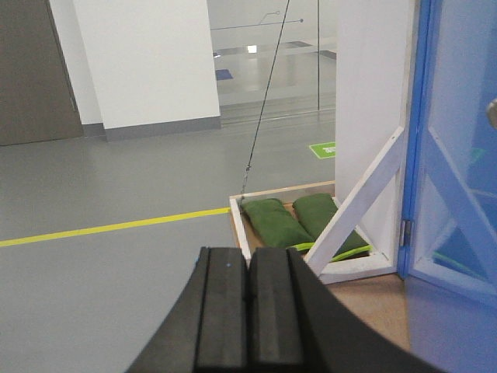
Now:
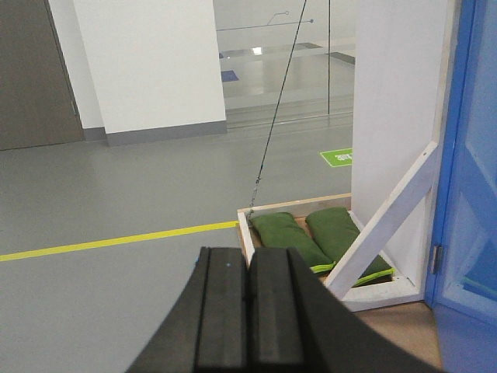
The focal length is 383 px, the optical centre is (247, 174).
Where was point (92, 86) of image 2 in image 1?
[91, 83]
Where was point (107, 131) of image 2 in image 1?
[106, 127]
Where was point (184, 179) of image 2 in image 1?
[180, 171]
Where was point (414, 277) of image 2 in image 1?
[388, 251]
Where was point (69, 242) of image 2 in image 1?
[71, 227]
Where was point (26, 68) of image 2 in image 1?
[27, 66]
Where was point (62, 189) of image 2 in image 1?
[63, 180]
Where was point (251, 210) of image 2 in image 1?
[242, 196]
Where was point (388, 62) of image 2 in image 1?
[364, 57]
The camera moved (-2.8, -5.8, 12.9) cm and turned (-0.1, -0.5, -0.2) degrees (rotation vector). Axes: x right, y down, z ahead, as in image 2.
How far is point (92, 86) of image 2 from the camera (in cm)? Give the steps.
Match in image 1: (91, 83)
Lens distortion: small
Corrected for the turn = (91, 83) rotated by (0.1, 0.5, 0.2) degrees = (95, 82)
Shift in y = 82 - 86 = -4 px, too small to triangulate
Depth ≈ 326.4 cm
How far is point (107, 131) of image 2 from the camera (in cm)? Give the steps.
Match in image 1: (106, 127)
Lens distortion: small
Corrected for the turn = (106, 127) rotated by (0.1, 0.5, 0.2) degrees = (110, 126)
Shift in y = 126 - 131 = -5 px, too small to triangulate
Depth ≈ 318.2 cm
